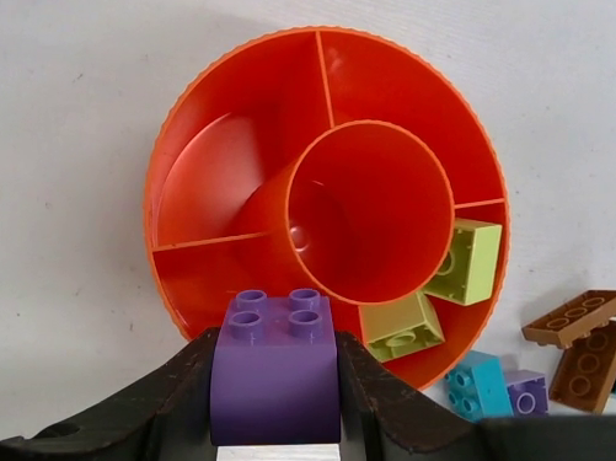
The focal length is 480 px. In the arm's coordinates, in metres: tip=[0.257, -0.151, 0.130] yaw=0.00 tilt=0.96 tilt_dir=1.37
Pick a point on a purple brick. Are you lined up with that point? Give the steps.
Purple brick: at (274, 379)
Going straight down, the gripper lands at: (277, 339)
Offset right in the picture: about -0.008 m
Offset up in the picture: about -0.008 m
Picture right, in the arm's axes = (cos(yaw), sin(yaw)) = (cos(0.00), sin(0.00)) = (1.000, 0.000)
Picture up, in the arm's axes = (-sin(yaw), cos(yaw)) = (0.000, 1.000)
Move = offset right * picture right + offset up * picture up = -0.008 * (1.000, 0.000) + (-0.008) * (0.000, 1.000) = (-0.008, -0.008) m
New position = tip + move = (0.257, -0.151) + (-0.008, -0.008) = (0.249, -0.159) m
Distance to move = sqrt((-0.008)^2 + (-0.008)^2) = 0.011 m
Lined up (within 0.02 m)? 0.011 < 0.02, so yes
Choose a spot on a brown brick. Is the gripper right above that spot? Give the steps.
Brown brick: at (569, 322)
Going straight down, the gripper lands at: (277, 339)
Offset right in the picture: about 0.214 m
Offset up in the picture: about 0.000 m
Picture right, in the arm's axes = (cos(yaw), sin(yaw)) = (cos(0.00), sin(0.00)) = (1.000, 0.000)
Picture up, in the arm's axes = (-sin(yaw), cos(yaw)) = (0.000, 1.000)
Move = offset right * picture right + offset up * picture up = 0.214 * (1.000, 0.000) + 0.000 * (0.000, 1.000) = (0.214, 0.000) m
New position = tip + move = (0.257, -0.151) + (0.214, 0.000) = (0.471, -0.151) m
Distance to move = sqrt(0.214^2 + 0.000^2) = 0.214 m
Lined up (within 0.02 m)? 0.214 >= 0.02, so no
